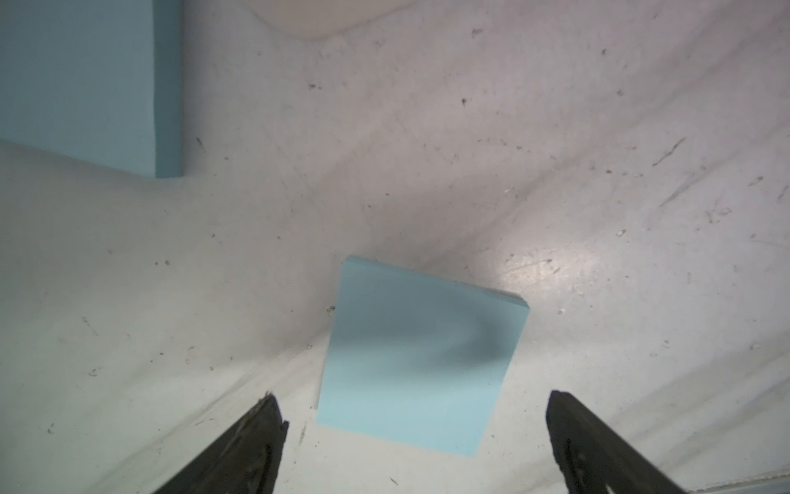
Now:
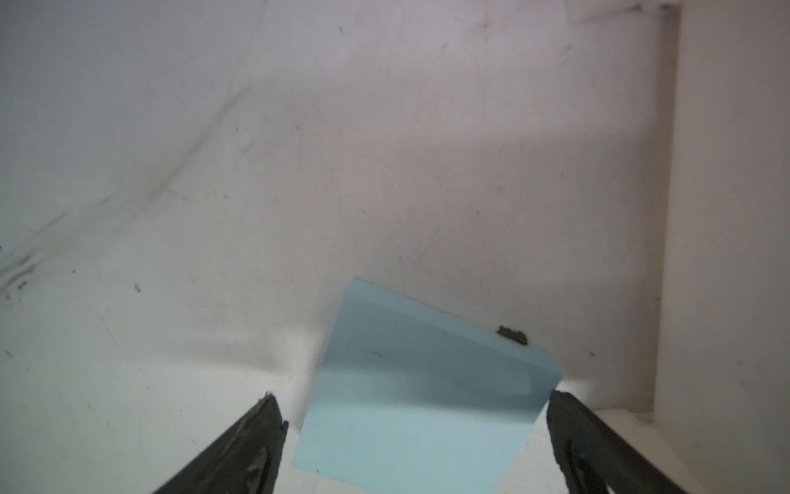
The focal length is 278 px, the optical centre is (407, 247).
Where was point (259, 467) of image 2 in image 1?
on the gripper
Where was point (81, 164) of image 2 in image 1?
out of view
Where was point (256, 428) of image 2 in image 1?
on the gripper
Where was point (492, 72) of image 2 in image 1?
out of view
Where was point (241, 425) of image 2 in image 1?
on the gripper
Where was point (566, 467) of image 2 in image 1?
on the gripper
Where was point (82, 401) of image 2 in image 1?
out of view
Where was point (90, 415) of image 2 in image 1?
out of view
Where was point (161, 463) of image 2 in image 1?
out of view
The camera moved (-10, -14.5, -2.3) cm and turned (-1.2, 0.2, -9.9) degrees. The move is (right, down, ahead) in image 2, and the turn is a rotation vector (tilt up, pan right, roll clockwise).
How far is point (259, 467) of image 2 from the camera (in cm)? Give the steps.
In image 1: it moves with the camera, so can't triangulate
Depth ~ 8.2 cm
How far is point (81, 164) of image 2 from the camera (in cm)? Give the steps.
In image 1: out of view, so can't triangulate
Depth ~ 8.6 cm
